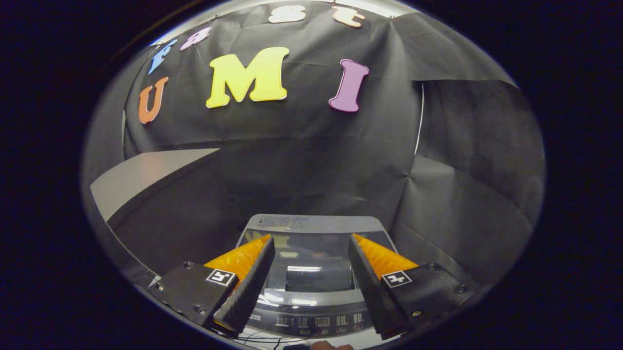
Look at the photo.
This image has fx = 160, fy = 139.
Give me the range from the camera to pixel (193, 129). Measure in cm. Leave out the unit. 39
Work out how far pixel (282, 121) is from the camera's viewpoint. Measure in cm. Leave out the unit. 44
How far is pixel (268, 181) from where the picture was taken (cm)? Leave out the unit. 54
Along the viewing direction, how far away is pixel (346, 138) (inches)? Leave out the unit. 20
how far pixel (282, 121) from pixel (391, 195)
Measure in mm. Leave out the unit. 512
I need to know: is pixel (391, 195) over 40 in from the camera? Nope.
